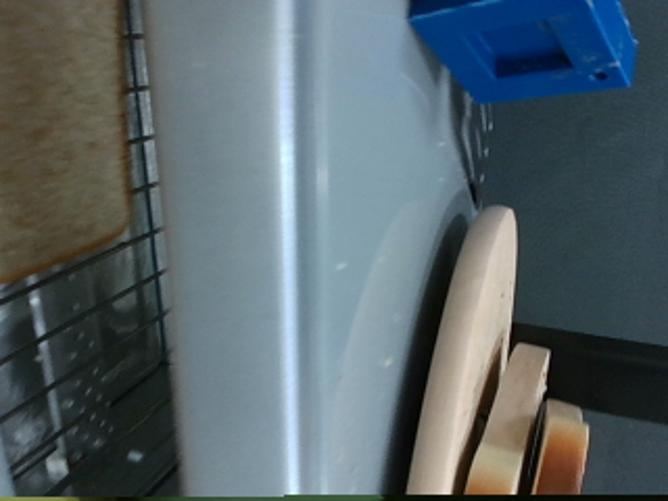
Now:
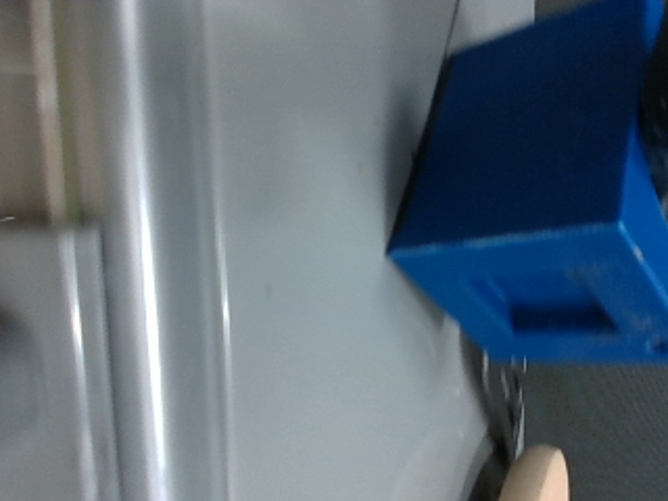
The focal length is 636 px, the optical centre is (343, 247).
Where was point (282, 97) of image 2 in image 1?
out of view
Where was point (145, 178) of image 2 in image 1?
out of view
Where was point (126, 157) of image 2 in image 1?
out of view
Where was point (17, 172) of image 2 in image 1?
out of view
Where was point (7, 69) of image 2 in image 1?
out of view
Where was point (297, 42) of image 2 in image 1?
out of view
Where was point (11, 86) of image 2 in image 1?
out of view
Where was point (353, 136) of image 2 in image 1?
out of view
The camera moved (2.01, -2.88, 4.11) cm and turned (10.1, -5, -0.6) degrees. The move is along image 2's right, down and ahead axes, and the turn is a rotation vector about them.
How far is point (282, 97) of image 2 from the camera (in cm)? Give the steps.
Same point in image 1: out of view, so can't triangulate
Depth by eye ≈ 8.1 cm
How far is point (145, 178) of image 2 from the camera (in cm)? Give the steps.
Same point in image 1: out of view, so can't triangulate
Depth by eye ≈ 6.4 cm
